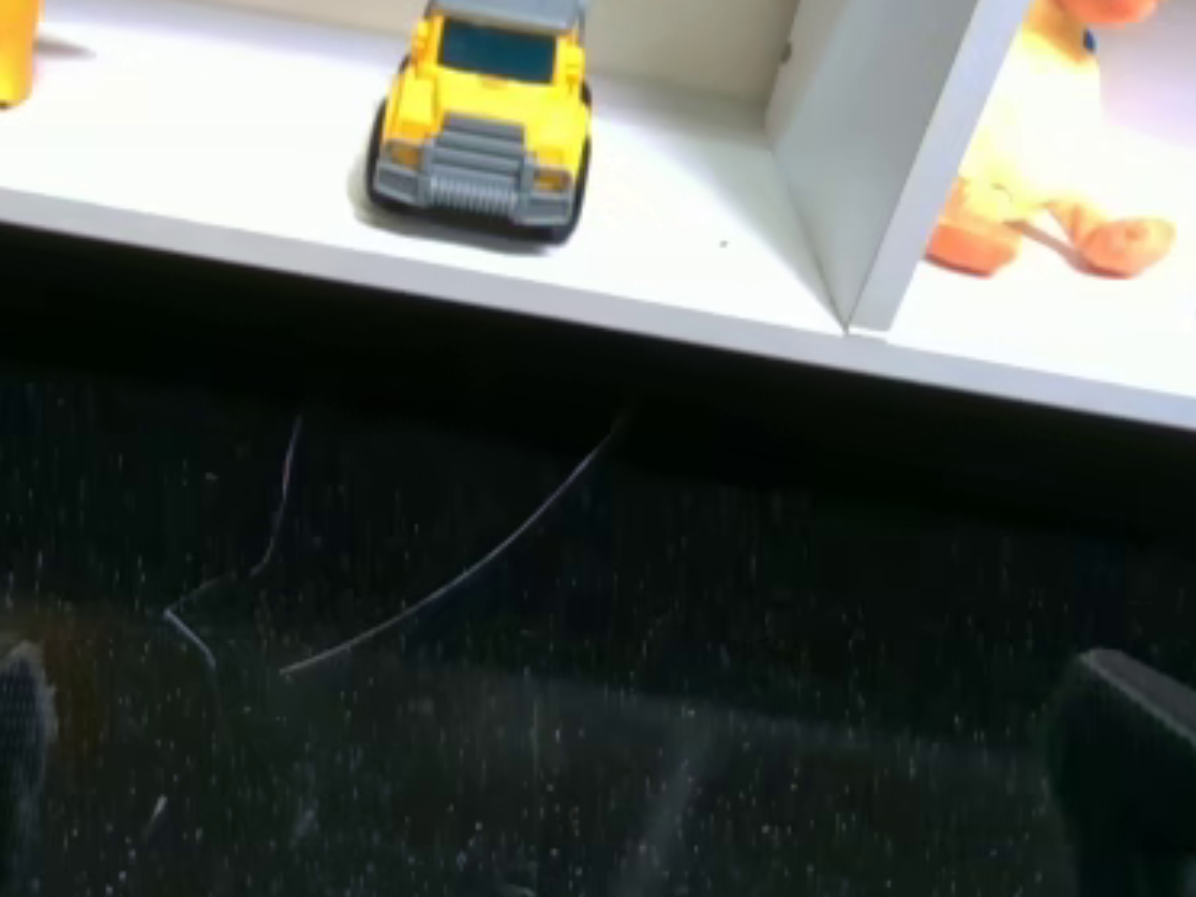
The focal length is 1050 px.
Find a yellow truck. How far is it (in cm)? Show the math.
Location: (483, 133)
Opposite edges: (402, 62), (588, 100)
Size in the image = √((588 − 402)² + (100 − 62)²) = 190 px
True size ≈ 5.3 cm
Depth = focal length × true size / size in the image = 1050 × 5.3 / 190 = 29.3 cm
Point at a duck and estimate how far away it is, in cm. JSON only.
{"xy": [1040, 139], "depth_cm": 33.9}
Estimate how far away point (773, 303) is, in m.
0.31
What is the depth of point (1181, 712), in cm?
7.5
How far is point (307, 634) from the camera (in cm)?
29.7
